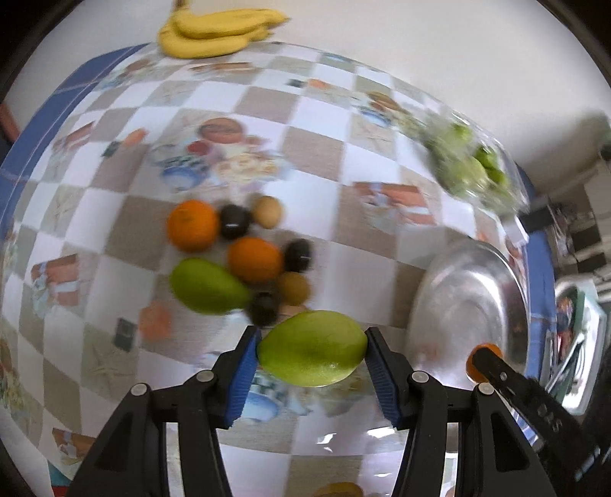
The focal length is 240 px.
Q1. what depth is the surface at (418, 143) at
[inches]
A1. 10.4 in.

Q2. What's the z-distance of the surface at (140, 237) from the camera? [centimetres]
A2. 15.9 cm.

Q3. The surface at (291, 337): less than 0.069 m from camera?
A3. Nope.

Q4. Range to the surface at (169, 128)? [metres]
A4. 0.185 m.

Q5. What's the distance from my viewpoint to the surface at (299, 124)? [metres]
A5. 0.221 m.

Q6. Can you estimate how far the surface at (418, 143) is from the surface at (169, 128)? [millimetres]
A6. 310 mm.

